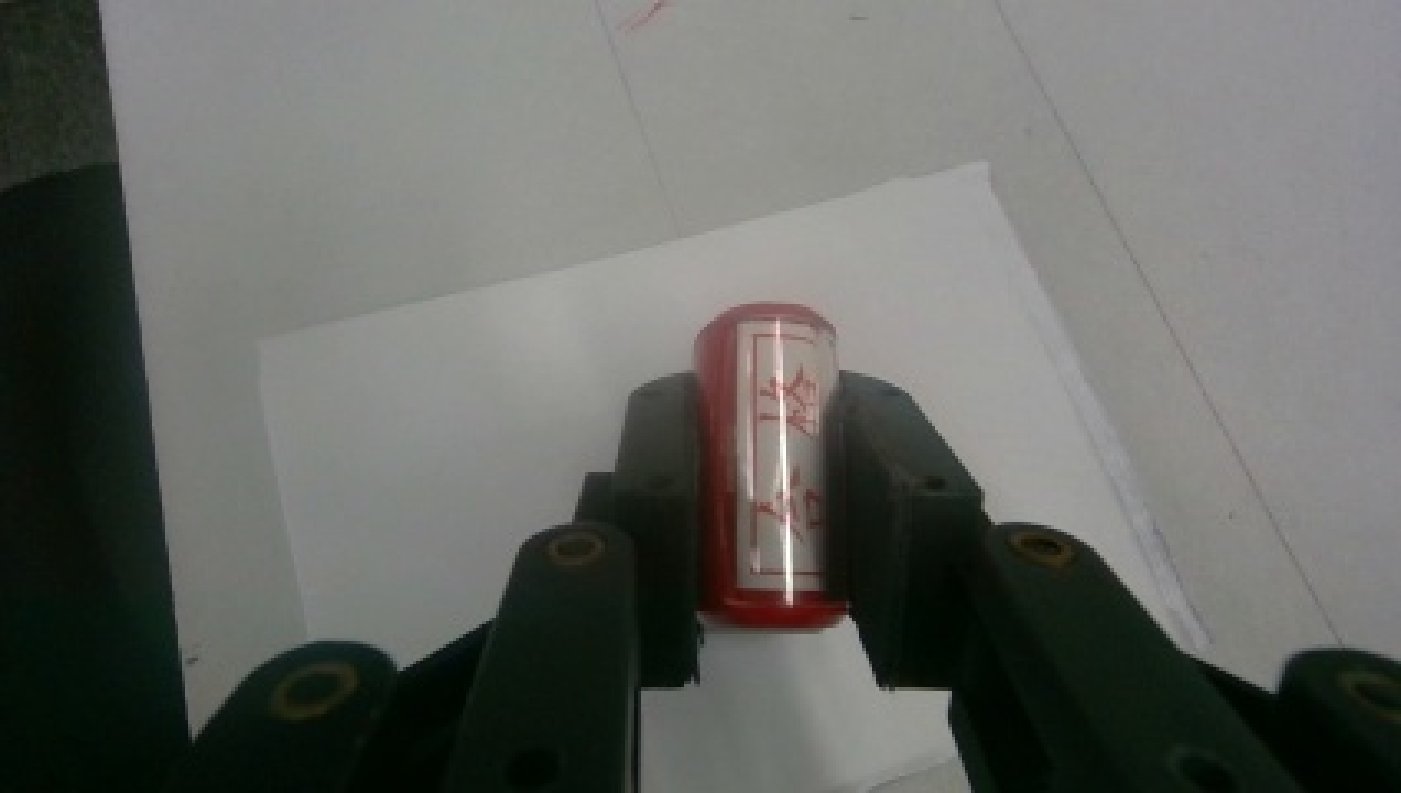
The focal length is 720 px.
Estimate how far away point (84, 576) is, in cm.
14.1
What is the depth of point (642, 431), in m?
0.09
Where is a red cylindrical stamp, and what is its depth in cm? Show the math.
Position in the image: (764, 348)
Edge pixels: (764, 305), (773, 625)
Size in the image = √((773 - 764)² + (625 - 305)²) = 320 px
Real size ≈ 4.1 cm
Depth = focal length × real size / size in the image = 720 × 4.1 / 320 = 9.2 cm
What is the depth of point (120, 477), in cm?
14.9
